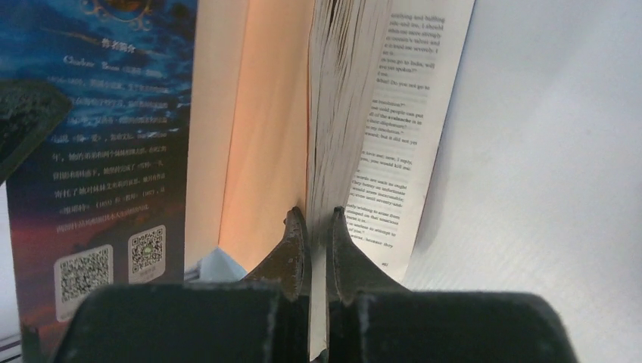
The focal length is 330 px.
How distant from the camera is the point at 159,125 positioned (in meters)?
0.163

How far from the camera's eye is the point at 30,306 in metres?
0.128

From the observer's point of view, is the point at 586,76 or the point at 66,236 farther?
the point at 586,76

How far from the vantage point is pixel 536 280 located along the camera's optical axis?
0.656 ft

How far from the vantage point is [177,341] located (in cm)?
3.0

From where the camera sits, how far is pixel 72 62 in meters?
0.116

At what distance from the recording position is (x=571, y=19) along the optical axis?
16.7 cm

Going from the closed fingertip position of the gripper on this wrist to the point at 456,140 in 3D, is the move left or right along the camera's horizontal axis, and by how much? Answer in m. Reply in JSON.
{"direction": "right", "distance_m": 0.093}

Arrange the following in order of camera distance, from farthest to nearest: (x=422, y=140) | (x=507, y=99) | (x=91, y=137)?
(x=422, y=140)
(x=507, y=99)
(x=91, y=137)

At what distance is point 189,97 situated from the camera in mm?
178

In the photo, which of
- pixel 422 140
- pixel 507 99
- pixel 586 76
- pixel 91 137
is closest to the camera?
pixel 91 137

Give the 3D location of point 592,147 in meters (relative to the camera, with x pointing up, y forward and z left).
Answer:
(0.018, 0.169, -0.141)

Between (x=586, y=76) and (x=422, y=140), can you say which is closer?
(x=586, y=76)

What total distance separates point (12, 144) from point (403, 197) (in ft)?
0.763

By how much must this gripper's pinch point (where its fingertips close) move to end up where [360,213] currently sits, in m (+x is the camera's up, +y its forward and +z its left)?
(-0.013, 0.156, -0.036)

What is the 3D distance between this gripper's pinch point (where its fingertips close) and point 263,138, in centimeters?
9.6

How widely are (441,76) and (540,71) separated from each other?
0.060 m

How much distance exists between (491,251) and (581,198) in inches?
2.48

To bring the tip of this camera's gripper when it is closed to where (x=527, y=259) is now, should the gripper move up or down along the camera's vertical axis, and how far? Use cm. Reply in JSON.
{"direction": "down", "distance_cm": 3.1}

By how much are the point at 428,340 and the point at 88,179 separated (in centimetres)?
15.0

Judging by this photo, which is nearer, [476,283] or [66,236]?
[66,236]

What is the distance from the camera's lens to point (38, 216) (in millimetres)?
121

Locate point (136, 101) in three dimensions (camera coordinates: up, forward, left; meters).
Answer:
(0.036, 0.145, 0.084)

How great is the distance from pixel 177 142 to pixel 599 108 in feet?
0.729

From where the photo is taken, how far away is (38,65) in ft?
0.359

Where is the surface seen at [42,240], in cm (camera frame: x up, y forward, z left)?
(-2.3, 12.5, 10.9)

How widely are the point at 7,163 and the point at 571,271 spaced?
26.5cm
